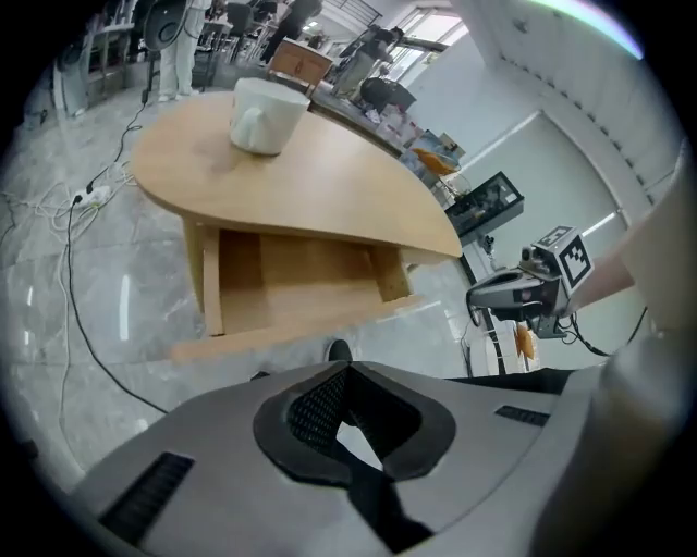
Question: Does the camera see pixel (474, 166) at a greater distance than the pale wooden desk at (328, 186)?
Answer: Yes

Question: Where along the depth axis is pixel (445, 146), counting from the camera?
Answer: Approx. 1.728 m

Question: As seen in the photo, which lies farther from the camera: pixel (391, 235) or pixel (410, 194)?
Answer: Pixel (410, 194)

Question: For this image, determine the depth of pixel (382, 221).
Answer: Approx. 0.301 m

